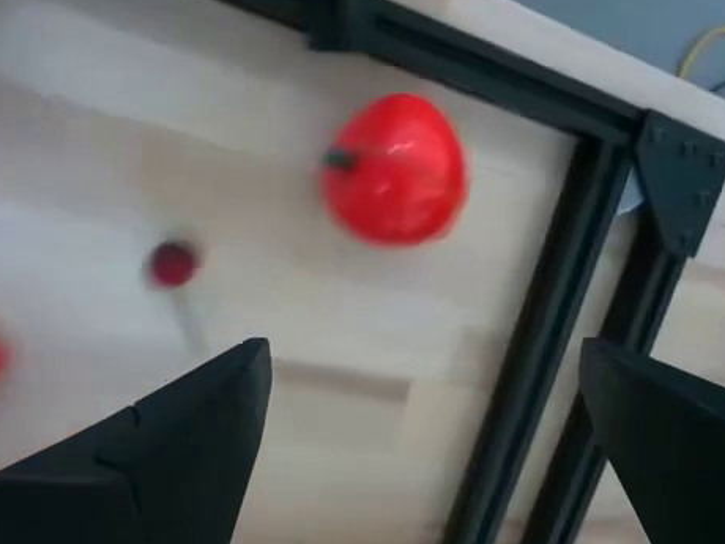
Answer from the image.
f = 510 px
Okay, the spot at pixel 527,226 versus the spot at pixel 344,87: which one's closer to the camera? the spot at pixel 344,87
Calculate the distance from the black frame rail at 542,331 to the spot at pixel 301,442. [cm] about 13.2 centimetres
The spot at pixel 200,18 — depth? [cm] about 20.2 centimetres
Would you say the spot at pixel 453,136 or the black frame rail at 542,331 is farther from the camera? the black frame rail at 542,331
Work out how far the spot at pixel 358,256 is from the camera's viewpoint. [cm] about 24.0 centimetres
Is the separation between the spot at pixel 301,442 and the camera under 10 centimetres? no
